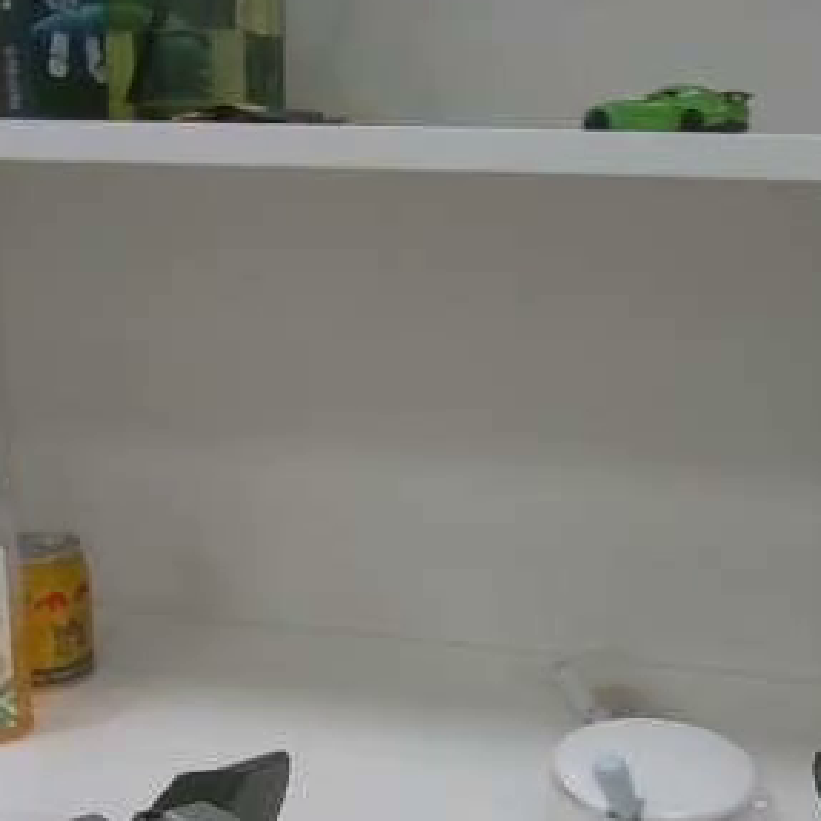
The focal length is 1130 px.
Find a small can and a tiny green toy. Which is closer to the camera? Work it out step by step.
Small can: pixel (55, 579), depth ≈ 70.9 cm
Tiny green toy: pixel (679, 107), depth ≈ 52.5 cm
Comparison: 52.5 < 70.9
Answer: tiny green toy
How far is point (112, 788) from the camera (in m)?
0.616
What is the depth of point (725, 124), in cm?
52.3
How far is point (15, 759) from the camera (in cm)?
64.2
